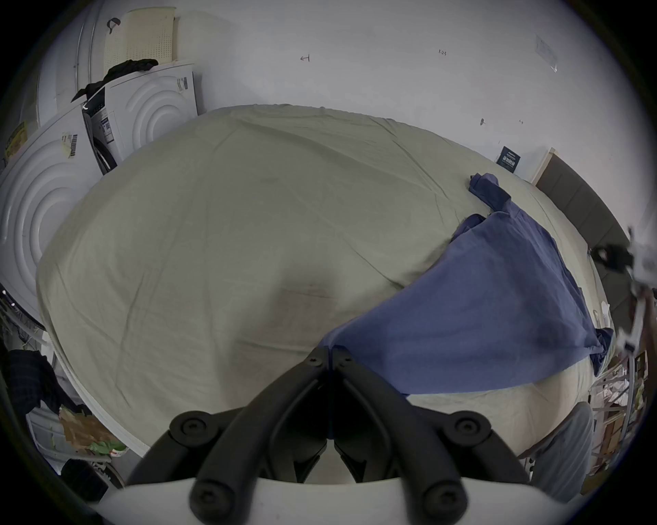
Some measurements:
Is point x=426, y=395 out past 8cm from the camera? Yes
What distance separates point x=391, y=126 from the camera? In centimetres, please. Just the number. 60.1
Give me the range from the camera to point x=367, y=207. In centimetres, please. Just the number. 23.9
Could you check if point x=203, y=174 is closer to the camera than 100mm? No
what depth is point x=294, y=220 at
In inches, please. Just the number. 8.3
